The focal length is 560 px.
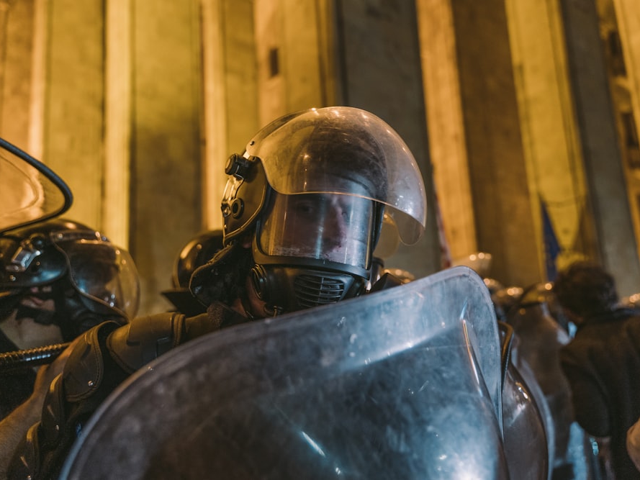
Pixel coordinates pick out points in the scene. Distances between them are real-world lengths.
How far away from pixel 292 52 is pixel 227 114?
545cm

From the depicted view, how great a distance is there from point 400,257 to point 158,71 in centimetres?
368

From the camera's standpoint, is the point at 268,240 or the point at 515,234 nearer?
the point at 268,240

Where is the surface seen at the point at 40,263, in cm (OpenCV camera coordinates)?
(-112, 10, 223)

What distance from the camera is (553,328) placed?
12.4 ft

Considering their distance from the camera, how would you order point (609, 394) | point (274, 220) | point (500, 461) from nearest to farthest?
point (500, 461)
point (274, 220)
point (609, 394)

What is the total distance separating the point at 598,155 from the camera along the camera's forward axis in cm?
1034

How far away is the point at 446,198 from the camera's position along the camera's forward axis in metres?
10.1

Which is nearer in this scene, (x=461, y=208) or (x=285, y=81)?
(x=285, y=81)

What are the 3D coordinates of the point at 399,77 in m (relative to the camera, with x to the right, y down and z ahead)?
(0.94, -1.91, 6.54)

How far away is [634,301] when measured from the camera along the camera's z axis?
6778 mm

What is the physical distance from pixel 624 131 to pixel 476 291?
2126 centimetres

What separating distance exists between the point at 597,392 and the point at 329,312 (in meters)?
2.36

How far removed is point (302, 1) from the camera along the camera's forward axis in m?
6.36

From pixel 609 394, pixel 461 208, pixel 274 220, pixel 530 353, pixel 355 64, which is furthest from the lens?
pixel 461 208

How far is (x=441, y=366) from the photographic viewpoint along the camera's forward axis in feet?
2.93

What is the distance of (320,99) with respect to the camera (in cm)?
596

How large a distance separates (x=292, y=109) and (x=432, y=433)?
5628 mm

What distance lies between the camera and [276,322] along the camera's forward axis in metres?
0.79

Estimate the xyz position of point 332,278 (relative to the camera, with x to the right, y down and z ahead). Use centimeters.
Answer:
(3, 10, 140)

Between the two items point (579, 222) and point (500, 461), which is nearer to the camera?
point (500, 461)

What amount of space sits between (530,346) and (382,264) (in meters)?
1.72

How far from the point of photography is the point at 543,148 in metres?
10.9
